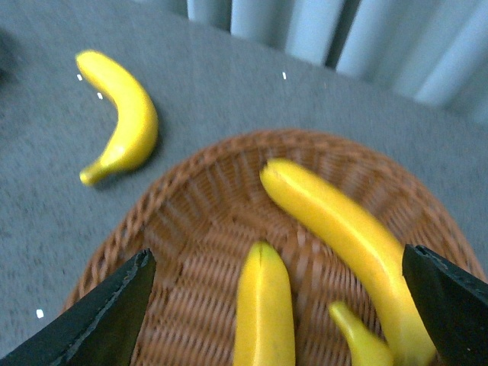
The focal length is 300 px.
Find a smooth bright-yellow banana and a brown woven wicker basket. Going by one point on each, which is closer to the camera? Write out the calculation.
Smooth bright-yellow banana: pixel (264, 331), depth: about 19.4 cm
Brown woven wicker basket: pixel (200, 216), depth: about 26.4 cm
Comparison: 19.4 < 26.4
Answer: smooth bright-yellow banana
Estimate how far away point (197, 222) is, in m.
0.262
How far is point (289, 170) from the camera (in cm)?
25.9
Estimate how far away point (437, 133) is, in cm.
38.2
